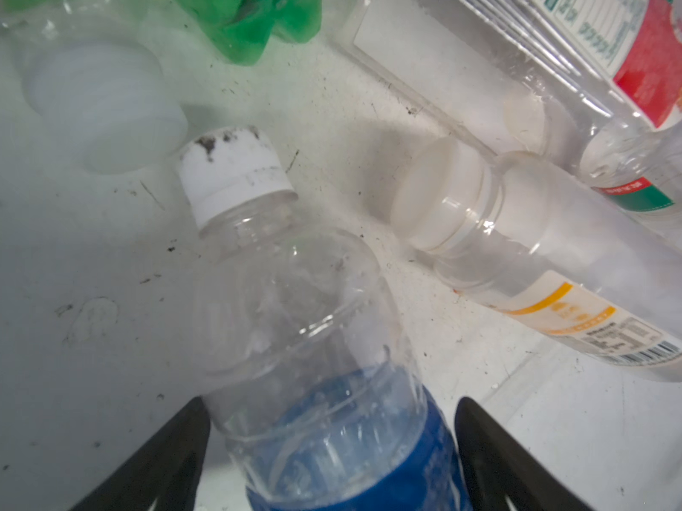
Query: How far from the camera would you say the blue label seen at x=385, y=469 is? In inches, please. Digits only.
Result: 2.8
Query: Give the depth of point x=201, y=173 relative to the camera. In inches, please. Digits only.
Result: 3.0
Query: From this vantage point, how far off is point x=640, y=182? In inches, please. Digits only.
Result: 5.3
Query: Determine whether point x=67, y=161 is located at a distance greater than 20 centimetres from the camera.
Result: no
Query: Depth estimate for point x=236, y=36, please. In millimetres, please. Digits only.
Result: 94
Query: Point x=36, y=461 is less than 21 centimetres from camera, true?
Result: yes
